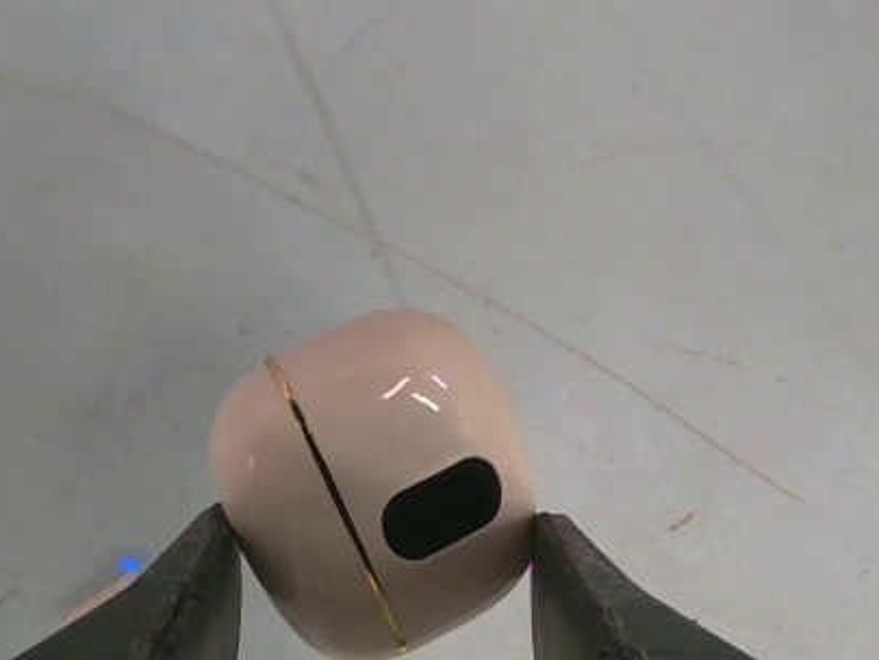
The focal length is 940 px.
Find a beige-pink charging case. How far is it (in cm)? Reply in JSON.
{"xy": [370, 461], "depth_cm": 12.8}
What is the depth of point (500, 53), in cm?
21.6
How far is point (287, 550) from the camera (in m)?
0.131
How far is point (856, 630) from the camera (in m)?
0.209
